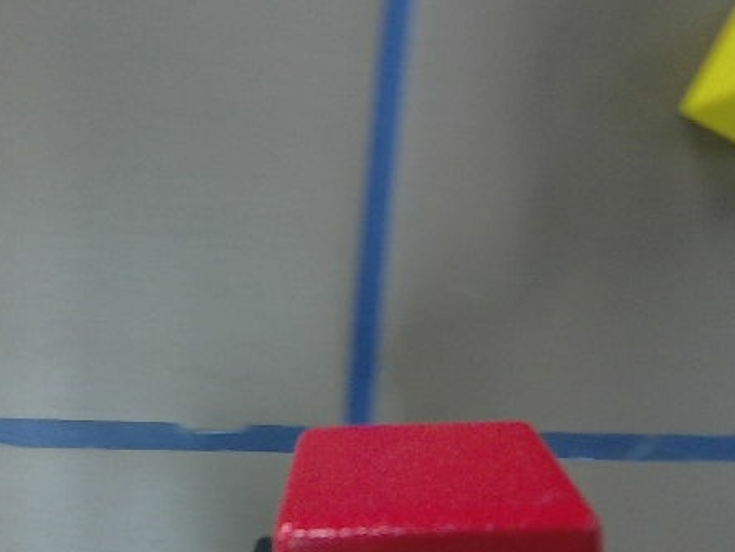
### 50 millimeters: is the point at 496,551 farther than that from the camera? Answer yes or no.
Yes.

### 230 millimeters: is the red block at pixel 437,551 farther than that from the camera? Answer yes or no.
No.

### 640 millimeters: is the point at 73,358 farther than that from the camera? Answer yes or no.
No.

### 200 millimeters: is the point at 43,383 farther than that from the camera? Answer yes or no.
Yes.

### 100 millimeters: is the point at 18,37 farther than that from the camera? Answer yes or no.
Yes.

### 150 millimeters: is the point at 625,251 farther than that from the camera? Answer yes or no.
Yes.

